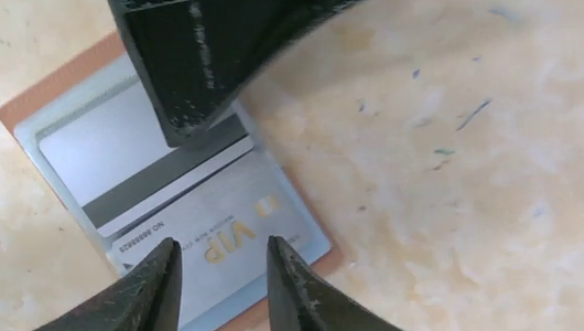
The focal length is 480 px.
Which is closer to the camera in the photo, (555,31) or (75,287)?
(75,287)

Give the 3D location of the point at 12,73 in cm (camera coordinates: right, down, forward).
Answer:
(-13.7, -4.5, 22.0)

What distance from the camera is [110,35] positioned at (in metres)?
0.226

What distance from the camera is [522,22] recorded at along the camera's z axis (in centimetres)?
27.4

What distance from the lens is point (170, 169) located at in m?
0.221

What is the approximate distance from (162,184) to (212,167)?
25 millimetres

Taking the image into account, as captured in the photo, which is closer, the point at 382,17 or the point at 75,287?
the point at 75,287

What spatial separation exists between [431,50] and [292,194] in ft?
0.353

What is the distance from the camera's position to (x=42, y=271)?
0.737 feet

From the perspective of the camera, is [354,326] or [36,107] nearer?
[354,326]

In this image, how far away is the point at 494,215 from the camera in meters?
0.273

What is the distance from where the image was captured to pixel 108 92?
0.209 metres

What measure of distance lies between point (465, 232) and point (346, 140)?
0.083m

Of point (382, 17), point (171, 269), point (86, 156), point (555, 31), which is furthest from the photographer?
point (555, 31)

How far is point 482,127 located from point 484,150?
0.041 ft

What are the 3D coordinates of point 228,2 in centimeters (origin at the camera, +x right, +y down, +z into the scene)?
(-2.0, -5.0, 14.7)

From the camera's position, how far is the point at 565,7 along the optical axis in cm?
27.9

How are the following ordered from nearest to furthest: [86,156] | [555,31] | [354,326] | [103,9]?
[354,326]
[86,156]
[103,9]
[555,31]

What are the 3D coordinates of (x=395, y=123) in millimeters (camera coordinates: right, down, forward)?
(53, -22, 260)

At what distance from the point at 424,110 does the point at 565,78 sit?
0.272ft

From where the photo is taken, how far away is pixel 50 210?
0.225m

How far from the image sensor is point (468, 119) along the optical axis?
0.881ft

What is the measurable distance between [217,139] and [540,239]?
0.618ft
